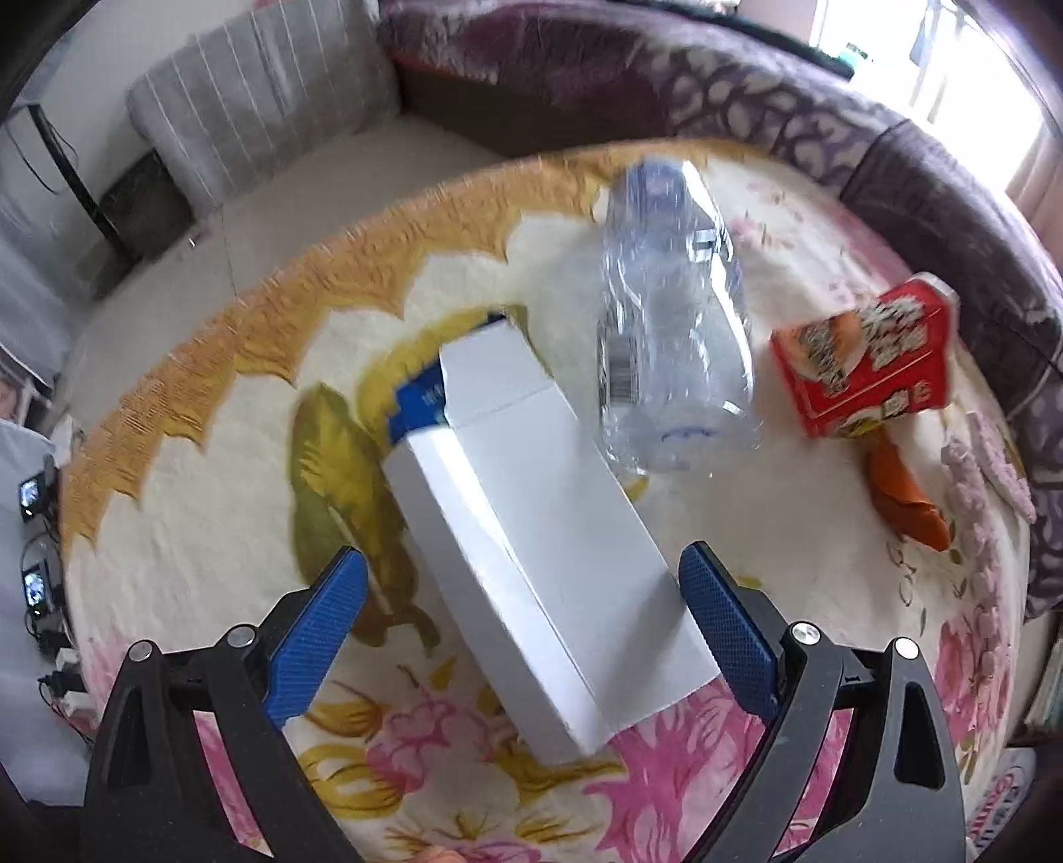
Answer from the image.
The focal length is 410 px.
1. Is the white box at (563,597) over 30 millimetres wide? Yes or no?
yes
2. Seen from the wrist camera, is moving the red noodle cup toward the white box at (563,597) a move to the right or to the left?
left
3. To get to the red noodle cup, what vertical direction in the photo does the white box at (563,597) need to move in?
up
